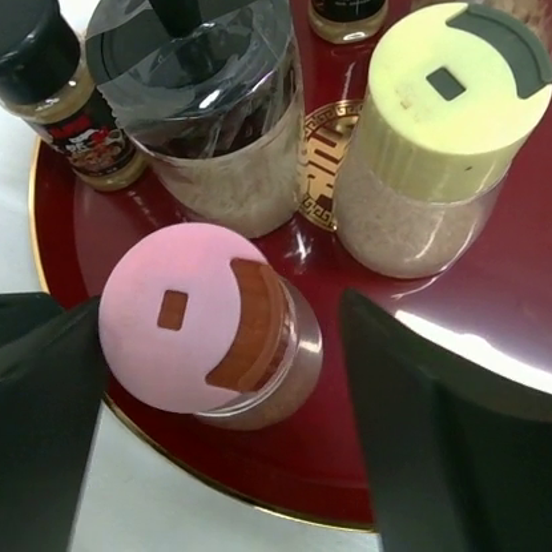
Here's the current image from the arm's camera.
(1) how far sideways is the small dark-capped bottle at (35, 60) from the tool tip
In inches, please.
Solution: 2.5 inches to the left
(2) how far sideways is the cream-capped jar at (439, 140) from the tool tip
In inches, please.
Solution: 2.1 inches to the right
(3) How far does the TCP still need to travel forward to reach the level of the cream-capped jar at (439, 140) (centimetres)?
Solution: About 2.0 centimetres
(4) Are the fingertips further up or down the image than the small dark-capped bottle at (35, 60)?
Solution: Down
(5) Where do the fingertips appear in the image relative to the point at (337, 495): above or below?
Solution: Above
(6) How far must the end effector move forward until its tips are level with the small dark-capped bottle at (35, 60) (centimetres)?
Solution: About 7.2 centimetres
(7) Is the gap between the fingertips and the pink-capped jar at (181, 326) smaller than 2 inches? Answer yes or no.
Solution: Yes
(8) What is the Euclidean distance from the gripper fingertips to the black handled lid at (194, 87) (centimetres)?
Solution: About 6.1 centimetres
